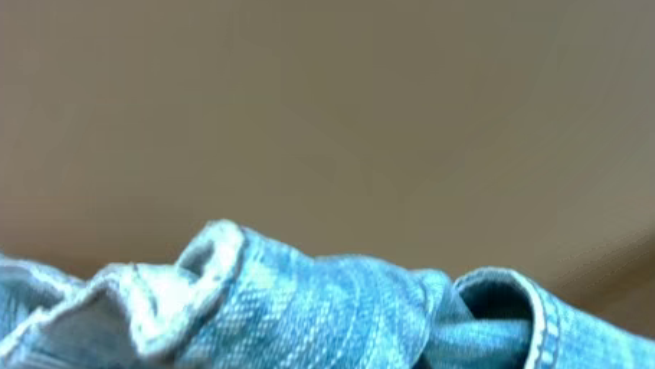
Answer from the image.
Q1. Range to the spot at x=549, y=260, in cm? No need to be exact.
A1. 65 centimeters

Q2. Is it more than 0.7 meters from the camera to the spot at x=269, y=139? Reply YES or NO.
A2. NO

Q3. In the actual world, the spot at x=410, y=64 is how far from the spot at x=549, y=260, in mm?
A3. 424 millimeters

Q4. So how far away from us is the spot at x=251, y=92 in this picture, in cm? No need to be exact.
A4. 34 centimeters

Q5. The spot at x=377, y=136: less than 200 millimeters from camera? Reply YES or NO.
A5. NO

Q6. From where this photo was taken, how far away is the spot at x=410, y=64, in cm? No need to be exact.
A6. 37 centimeters

